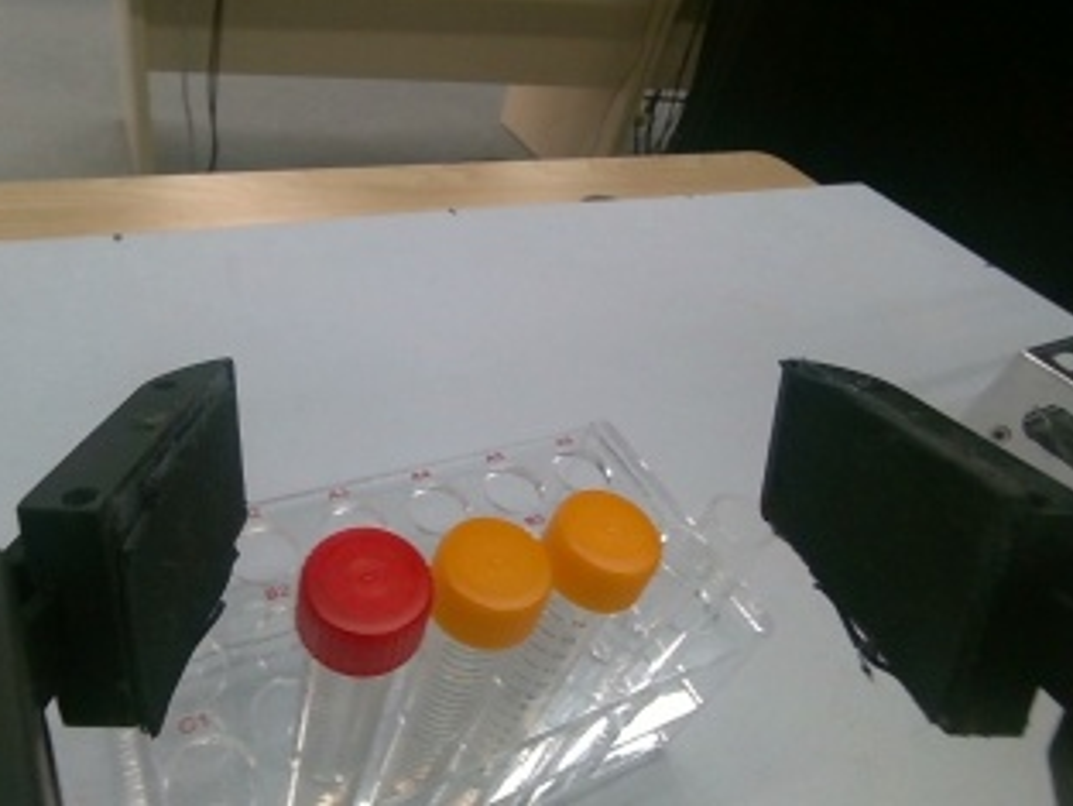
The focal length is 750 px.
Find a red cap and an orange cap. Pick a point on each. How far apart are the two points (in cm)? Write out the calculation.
Red cap: at (365, 588), depth: about 11.2 cm
Orange cap: at (491, 560), depth: about 12.7 cm
Offset across the image: about 2.0 cm
Depth offset = 12.7 - 11.2 = 1.5 cm
Total distance = sqrt(offset across the image^2 + depth offset^2) = sqrt(2.0^2 + 1.5^2) = 2.5 cm
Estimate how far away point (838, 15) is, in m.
1.20
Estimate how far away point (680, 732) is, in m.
0.24
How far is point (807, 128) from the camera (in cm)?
127.8
